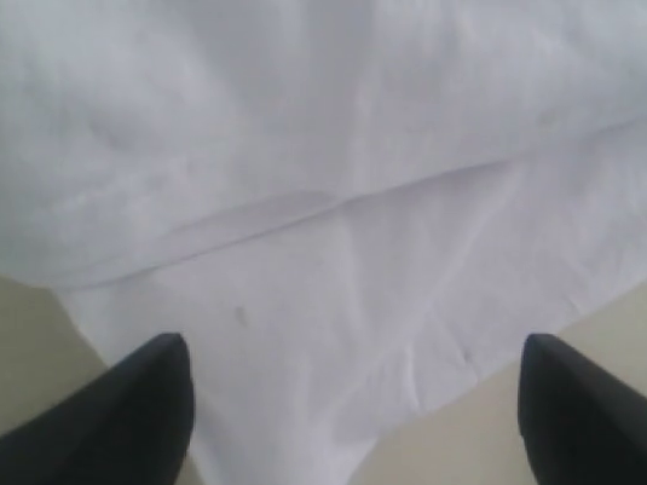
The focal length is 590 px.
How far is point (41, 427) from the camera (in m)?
0.085
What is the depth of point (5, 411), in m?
0.169
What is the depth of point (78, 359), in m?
0.172
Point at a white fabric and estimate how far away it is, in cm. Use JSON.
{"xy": [354, 194], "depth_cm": 18.7}
